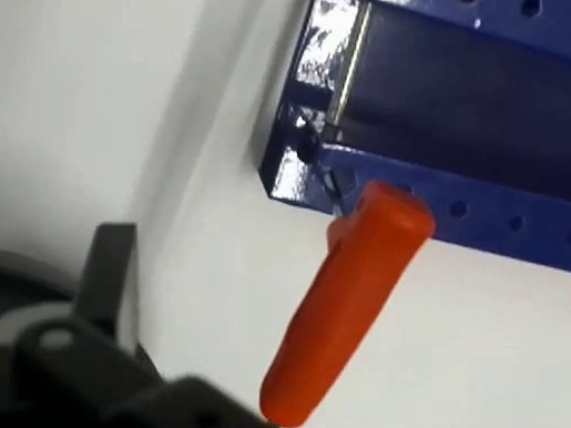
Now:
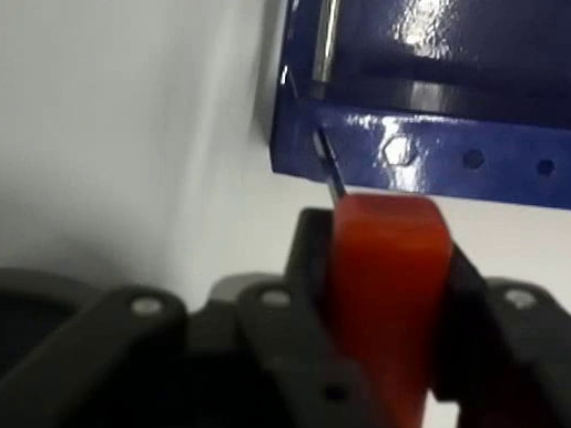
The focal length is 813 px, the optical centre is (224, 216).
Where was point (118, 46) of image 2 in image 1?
[135, 61]
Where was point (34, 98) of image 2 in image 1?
[46, 97]
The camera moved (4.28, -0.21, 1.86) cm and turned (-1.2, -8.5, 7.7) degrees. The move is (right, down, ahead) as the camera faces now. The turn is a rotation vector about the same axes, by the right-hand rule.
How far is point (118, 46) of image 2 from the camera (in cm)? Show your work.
Same point in image 1: (135, 61)
Lens distortion: small
Without the rotation = (135, 61) rotated by (1.2, 8.5, -7.7) degrees = (234, 50)
Shift in x = 234 - 118 = 116 px
Pixels from centre = 234 - 224 = 10 px
Depth = (focal length * move right - pixels from centre * move ahead) / shift = (813 * 4.28 - 10 * 1.86) / 116 = (3479.64 - 18.6) / 116 = 3461.04 / 116 = 29.8 cm
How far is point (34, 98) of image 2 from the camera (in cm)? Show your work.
Same point in image 1: (46, 97)
Lens distortion: small
Without the rotation = (46, 97) rotated by (1.2, 8.5, -7.7) degrees = (154, 99)
Shift in x = 154 - 34 = 120 px
Pixels from centre = 154 - 224 = -70 px
Depth = (focal length * move right - pixels from centre * move ahead) / shift = (813 * 4.28 - (-70) * 1.86) / 120 = (3479.64 - (-130.2)) / 120 = 3609.84 / 120 = 30.1 cm
